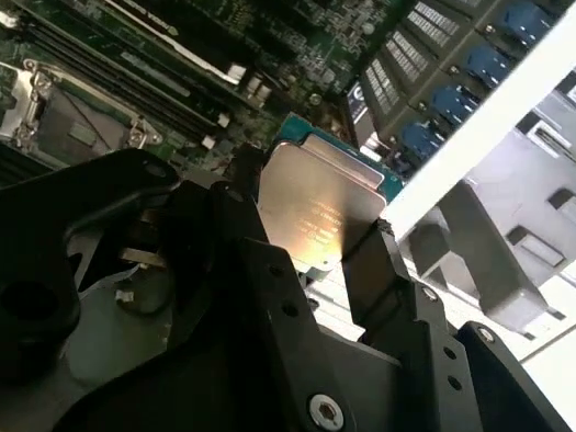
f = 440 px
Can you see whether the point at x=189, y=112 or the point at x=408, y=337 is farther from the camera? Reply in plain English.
Of the pair the point at x=189, y=112 and the point at x=408, y=337, the one farther out is the point at x=189, y=112.
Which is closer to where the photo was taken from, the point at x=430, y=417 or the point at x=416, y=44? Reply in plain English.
Between the point at x=430, y=417 and the point at x=416, y=44, the one closer to the camera is the point at x=430, y=417.
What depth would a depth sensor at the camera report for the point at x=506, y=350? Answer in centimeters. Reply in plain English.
Looking through the camera, the point at x=506, y=350 is about 10.8 cm away.
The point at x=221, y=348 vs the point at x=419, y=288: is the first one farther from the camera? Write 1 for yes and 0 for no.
0
